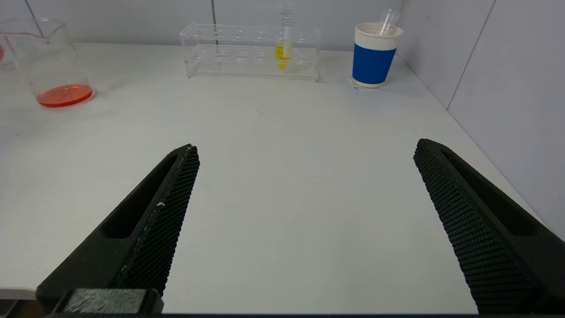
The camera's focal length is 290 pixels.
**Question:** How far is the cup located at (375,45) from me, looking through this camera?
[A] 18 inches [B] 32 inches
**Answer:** A

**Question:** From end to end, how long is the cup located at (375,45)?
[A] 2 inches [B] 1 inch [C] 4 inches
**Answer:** C

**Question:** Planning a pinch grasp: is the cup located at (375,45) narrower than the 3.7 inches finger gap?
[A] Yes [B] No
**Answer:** A

